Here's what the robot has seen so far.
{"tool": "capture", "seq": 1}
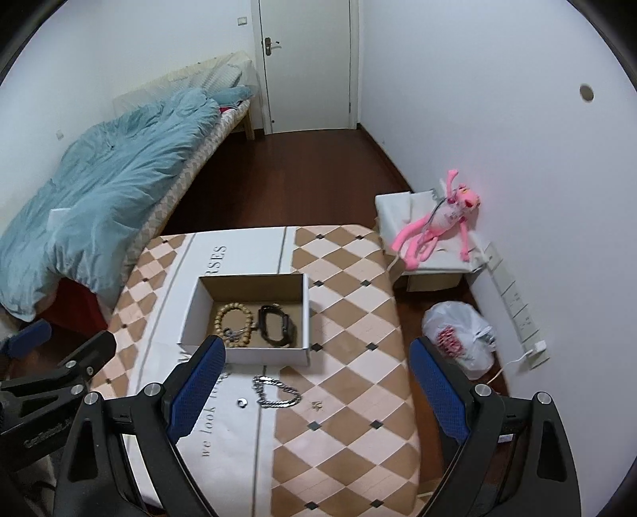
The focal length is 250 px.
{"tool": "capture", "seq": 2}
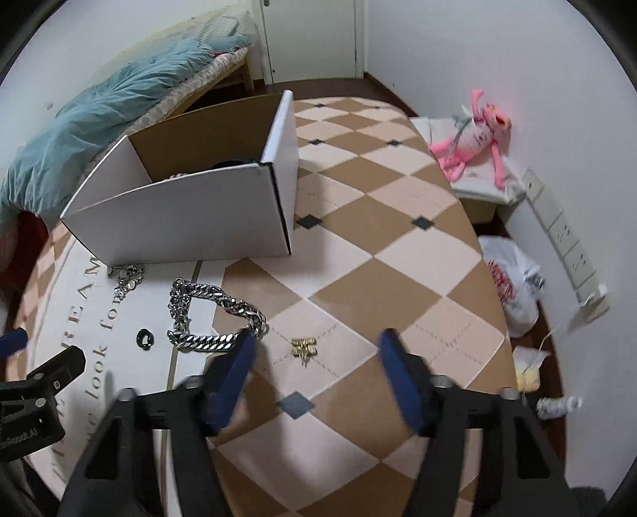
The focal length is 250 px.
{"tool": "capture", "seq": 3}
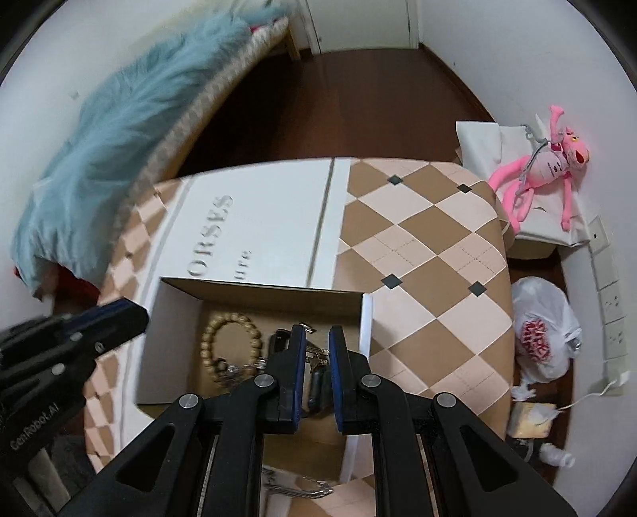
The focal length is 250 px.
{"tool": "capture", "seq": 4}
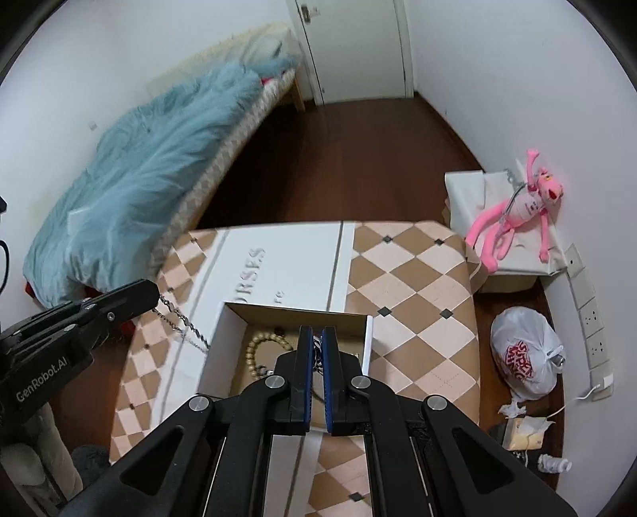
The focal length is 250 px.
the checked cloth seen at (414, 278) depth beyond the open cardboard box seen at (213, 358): 64 millimeters
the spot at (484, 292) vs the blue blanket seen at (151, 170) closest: the blue blanket seen at (151, 170)
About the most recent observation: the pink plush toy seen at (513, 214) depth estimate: 563 millimeters
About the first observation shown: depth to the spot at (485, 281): 740 millimeters
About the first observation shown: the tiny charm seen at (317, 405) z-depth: 303 millimeters
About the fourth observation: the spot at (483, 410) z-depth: 510 millimeters
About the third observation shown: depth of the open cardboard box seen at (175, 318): 204 millimeters
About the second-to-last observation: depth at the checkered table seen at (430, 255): 215 millimeters
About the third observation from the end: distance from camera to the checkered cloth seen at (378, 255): 154 millimeters
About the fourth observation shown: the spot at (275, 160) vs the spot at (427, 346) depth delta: 1176 millimeters
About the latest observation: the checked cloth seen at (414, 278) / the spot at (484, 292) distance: 495 millimeters
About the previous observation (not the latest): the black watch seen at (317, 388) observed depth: 162 millimeters
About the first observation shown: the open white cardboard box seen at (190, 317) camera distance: 331 millimeters
